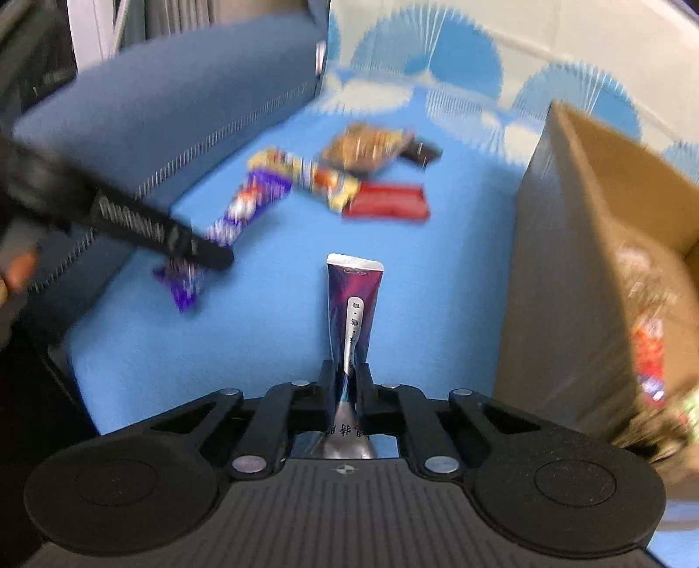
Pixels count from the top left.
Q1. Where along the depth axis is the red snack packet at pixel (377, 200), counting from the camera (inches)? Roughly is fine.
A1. about 12 in

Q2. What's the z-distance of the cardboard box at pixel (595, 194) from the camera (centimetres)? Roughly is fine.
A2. about 12 cm

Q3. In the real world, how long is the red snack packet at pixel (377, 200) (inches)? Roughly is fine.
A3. about 3 in

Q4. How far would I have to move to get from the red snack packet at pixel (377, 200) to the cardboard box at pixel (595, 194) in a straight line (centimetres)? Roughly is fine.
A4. about 20 cm

